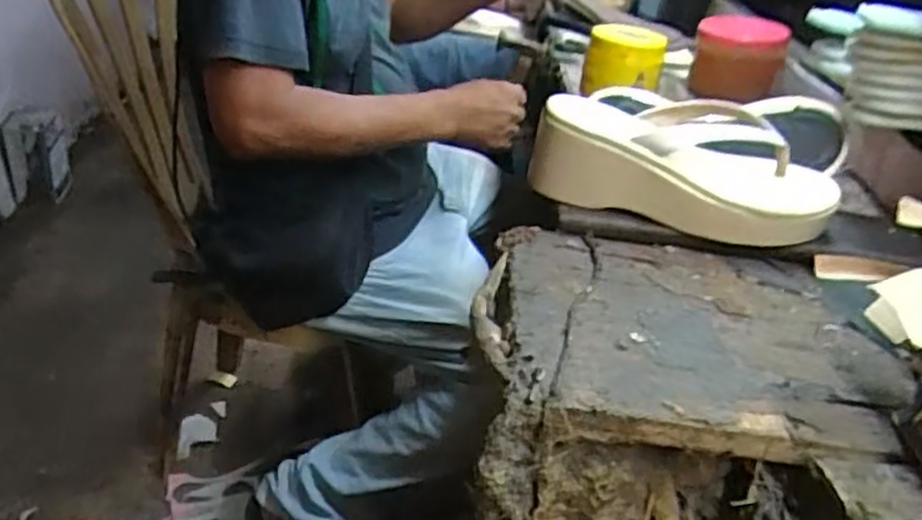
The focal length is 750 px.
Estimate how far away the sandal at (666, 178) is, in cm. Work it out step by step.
Edges: (538, 125), (839, 201)
Actual span ≈ 26.8 cm
Apparent span = √((839 − 538)² + (201 − 125)²) = 310 px
Distance = focal length × actual span / apparent span = 750 × 26.8 / 310 = 64.8 cm
